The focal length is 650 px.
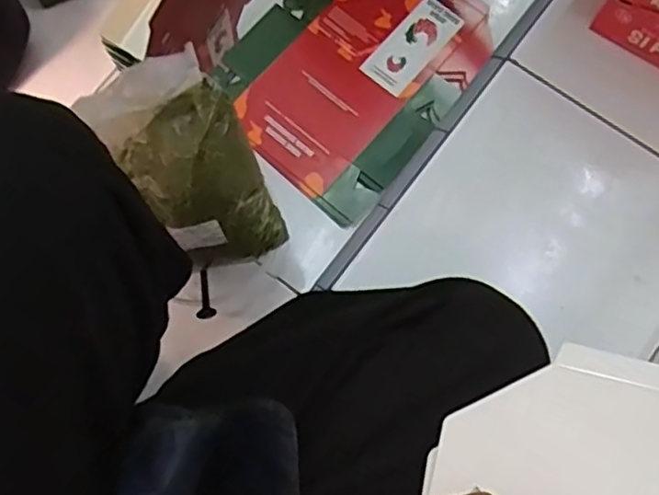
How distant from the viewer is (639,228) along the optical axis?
24.36 inches

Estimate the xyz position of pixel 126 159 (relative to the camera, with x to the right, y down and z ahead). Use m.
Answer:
(-0.212, -0.092, 0.676)

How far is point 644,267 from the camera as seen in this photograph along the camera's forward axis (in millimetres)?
612

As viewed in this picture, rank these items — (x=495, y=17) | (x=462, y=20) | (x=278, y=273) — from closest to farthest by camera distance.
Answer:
(x=278, y=273) < (x=462, y=20) < (x=495, y=17)

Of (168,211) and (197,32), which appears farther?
(197,32)

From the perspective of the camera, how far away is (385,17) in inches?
34.07

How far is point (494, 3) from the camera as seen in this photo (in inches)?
37.64

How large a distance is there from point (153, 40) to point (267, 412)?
58.1cm

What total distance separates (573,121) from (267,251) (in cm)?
33.8

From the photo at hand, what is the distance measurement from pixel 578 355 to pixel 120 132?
489 mm

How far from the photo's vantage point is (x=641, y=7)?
23.23 inches

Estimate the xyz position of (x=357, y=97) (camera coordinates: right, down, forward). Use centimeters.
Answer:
(3.7, -19.4, 84.0)

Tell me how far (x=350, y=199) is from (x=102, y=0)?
2.140 feet

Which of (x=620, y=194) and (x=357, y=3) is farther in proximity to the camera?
(x=357, y=3)

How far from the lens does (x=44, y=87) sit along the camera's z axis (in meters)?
1.17

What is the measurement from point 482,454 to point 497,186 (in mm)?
306

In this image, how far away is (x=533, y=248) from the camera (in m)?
0.61

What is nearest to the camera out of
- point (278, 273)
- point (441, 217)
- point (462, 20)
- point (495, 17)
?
point (441, 217)

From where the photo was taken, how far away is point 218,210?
643 millimetres

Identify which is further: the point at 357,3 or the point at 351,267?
the point at 357,3

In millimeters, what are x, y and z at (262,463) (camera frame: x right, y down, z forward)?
(-43, 136, 409)

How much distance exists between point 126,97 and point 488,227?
37.2 centimetres

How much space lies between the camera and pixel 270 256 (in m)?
0.69
